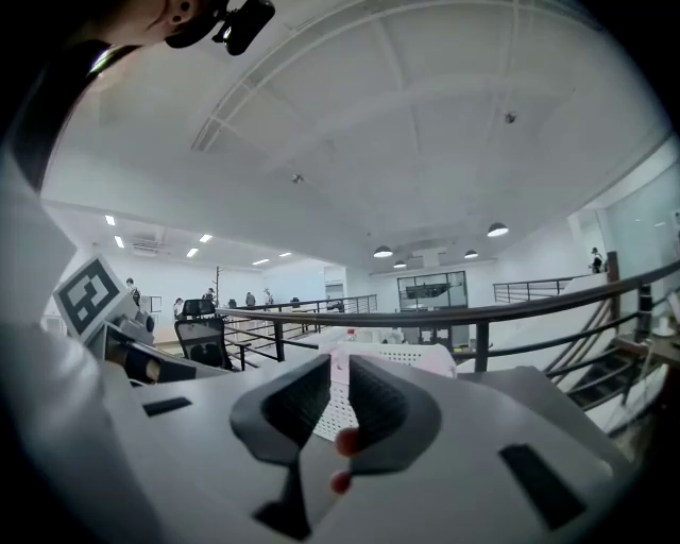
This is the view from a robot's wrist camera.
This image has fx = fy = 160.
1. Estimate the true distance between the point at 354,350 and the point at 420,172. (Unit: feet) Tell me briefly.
Straight line: 12.4 feet.
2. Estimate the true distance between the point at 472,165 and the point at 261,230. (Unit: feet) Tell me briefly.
Straight line: 14.8 feet.
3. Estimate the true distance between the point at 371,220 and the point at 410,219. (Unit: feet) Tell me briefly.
Straight line: 3.9 feet.
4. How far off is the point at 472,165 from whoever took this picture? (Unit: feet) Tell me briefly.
Approximately 8.0 feet.
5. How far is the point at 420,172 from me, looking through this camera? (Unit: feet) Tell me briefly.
Roughly 9.5 feet from the viewpoint.
